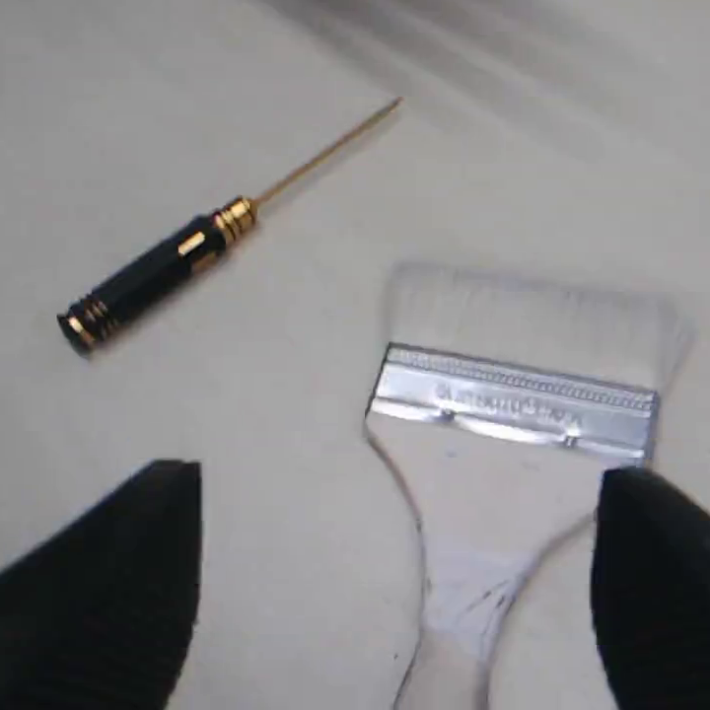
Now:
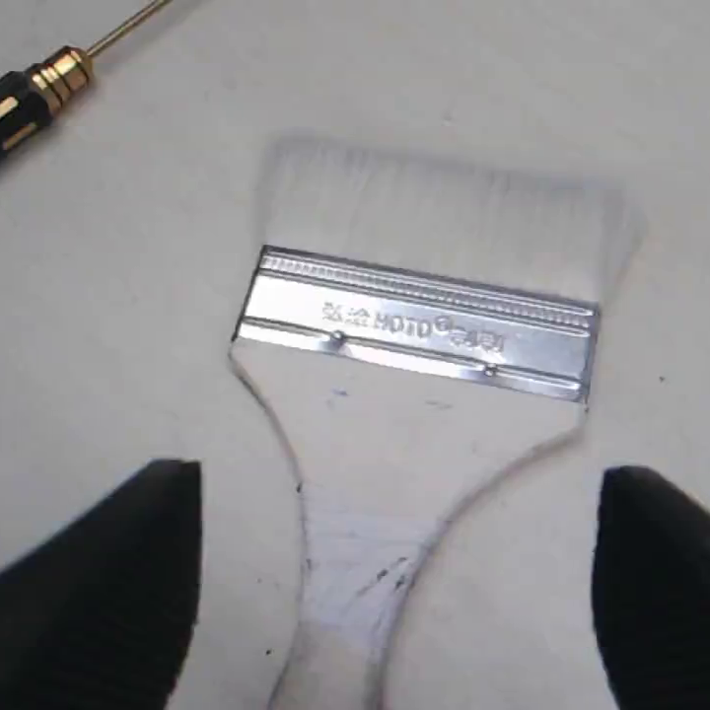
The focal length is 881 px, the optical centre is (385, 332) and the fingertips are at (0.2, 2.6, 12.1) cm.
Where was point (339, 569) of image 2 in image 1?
[451, 588]
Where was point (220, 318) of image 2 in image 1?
[355, 397]
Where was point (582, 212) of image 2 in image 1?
[642, 319]
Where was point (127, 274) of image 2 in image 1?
[283, 365]
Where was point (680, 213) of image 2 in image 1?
out of view
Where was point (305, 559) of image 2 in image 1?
[424, 580]
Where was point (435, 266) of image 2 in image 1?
[523, 359]
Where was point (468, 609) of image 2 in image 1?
[557, 630]
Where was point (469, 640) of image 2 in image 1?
[558, 650]
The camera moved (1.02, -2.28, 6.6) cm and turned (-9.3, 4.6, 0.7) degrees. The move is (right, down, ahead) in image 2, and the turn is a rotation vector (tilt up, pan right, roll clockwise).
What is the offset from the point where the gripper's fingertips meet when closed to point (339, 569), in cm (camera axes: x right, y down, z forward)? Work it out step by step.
In image 1: (451, 588)
Lens distortion: small
Without the rotation = (451, 588) rotated by (9.3, -4.6, -0.7) degrees = (381, 438)
Parallax in y = 438 − 569 = -131 px
Pixels from centre = 438 − 332 = 106 px
Depth = (focal length × move down − pixels from centre × move ahead) / parallax = (881 × (-2.28) − 106 × 6.6) / (-131) = (-2008.68 − 699.6) / (-131) = -2708.28 / (-131) = 20.7 cm
Right of the camera = (x − centre x) × depth / focal length = (339 − 385) × 20.7 / 881 = -1.1 cm
Down from the camera = (y − centre y) × depth / focal length = (569 − 332) × 20.7 / 881 = 5.6 cm
Offset = (right, down, depth) − fingertips = (-1.1, 5.6, 20.7) − (0.2, 2.6, 12.1) = (-1.3, 3.0, 8.6) cm
Would the fingertips close on that exact spot? no
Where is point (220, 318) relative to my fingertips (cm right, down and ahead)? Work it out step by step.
In image 1: (355, 397)
Lens distortion: small
Without the rotation = (355, 397) rotated by (9.3, -4.6, -0.7) degrees = (284, 254)
Parallax in x = 284 − 220 = 64 px
Pixels from centre = 284 − 385 = -101 px
Depth = (focal length × move right − pixels from centre × move ahead) / parallax = (881 × 1.02 − (-101) × 6.6) / 64 = (898.62 − (-666.6)) / 64 = 1565.22 / 64 = 24.5 cm
Right of the camera = (x − centre x) × depth / focal length = (220 − 385) × 24.5 / 881 = -4.6 cm
Down from the camera = (y − centre y) × depth / focal length = (318 − 332) × 24.5 / 881 = -0.4 cm
Offset = (right, down, depth) − fingertips = (-4.6, -0.4, 24.5) − (0.2, 2.6, 12.1) = (-4.8, -3.0, 12.4) cm
Would the fingertips close on that exact spot? no
